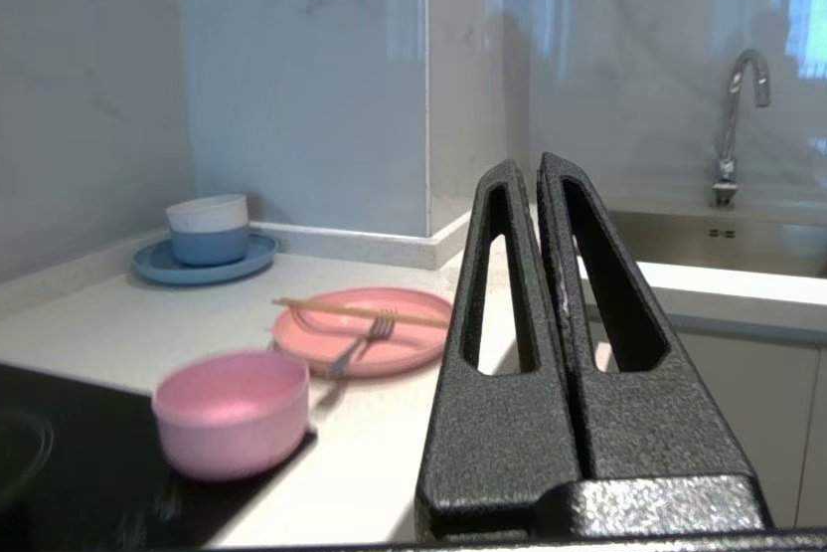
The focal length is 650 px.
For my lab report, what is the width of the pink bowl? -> 10.3 centimeters.
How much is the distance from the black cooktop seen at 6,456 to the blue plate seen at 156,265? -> 45.0 centimeters.
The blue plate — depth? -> 93.2 centimeters.
